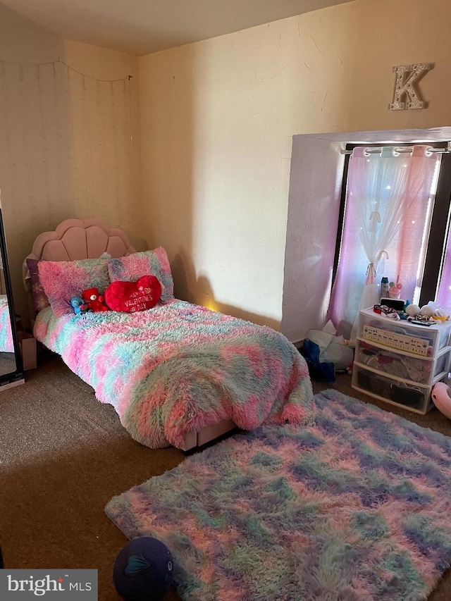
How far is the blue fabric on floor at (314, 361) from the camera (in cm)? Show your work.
Edges: (308, 339), (327, 383)
True span: about 34.0 cm
Apparent span = sqrt((327 - 308)^2 + (383 - 339)^2) = 48 px
Focal length: about 460 px
Distance = focal length * true span / apparent span = 460 * 34.0 / 48 = 325.8 cm
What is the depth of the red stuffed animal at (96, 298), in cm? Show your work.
Edges: (90, 288), (99, 311)
True span: about 17.9 cm
Apparent span = sqrt((99 - 90)^2 + (311 - 288)^2) = 25 px
Distance = focal length * true span / apparent span = 460 * 17.9 / 25 = 329.4 cm
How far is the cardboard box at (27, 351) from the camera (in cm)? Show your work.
Edges: (25, 332), (31, 370)
True span: about 27.4 cm
Apparent span = sqrt((31 - 25)^2 + (370 - 332)^2) = 38 px
Distance = focal length * true span / apparent span = 460 * 27.4 / 38 = 331.7 cm
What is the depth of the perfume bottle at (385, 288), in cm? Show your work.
Edges: (385, 277), (384, 297)
True span: about 15.4 cm
Apparent span = sqrt((385 - 384)^2 + (297 - 277)^2) = 20 px
Distance = focal length * true span / apparent span = 460 * 15.4 / 20 = 354.2 cm
